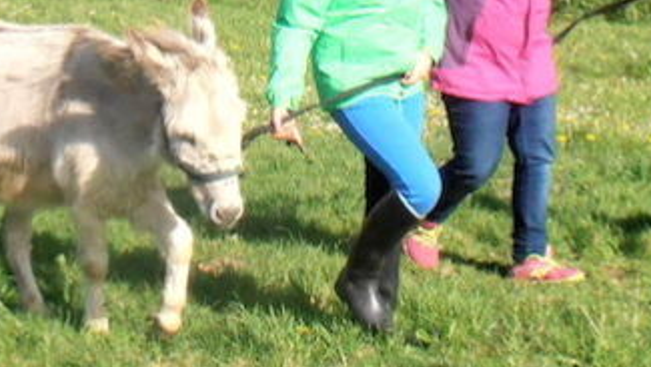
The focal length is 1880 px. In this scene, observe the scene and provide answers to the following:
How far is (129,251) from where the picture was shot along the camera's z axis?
8318mm

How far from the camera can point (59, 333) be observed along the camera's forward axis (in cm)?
696

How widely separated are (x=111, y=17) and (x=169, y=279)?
283 inches

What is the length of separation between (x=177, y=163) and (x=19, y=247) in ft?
3.96

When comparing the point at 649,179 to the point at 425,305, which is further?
the point at 649,179

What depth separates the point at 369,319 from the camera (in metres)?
6.89

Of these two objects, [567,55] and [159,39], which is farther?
[567,55]

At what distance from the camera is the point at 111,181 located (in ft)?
22.7

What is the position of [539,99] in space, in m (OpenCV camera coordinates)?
(0.88, -0.34, 7.67)

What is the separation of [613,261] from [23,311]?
105 inches

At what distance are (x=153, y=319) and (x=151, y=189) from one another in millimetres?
541

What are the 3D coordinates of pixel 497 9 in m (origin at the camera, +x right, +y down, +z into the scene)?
(0.68, -0.69, 7.40)

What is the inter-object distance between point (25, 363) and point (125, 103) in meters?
1.02

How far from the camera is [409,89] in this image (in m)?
6.85

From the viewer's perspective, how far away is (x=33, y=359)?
6.71 m

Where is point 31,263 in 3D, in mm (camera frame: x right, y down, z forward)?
(-1217, 331, 7743)

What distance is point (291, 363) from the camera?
649 centimetres

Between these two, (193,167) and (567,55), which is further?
(567,55)

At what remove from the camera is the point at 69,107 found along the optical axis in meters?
7.02

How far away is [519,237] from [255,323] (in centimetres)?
156

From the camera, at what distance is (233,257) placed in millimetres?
8169

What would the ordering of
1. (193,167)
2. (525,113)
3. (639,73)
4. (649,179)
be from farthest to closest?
(639,73), (649,179), (525,113), (193,167)

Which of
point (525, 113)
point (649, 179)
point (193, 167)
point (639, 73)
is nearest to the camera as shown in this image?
point (193, 167)
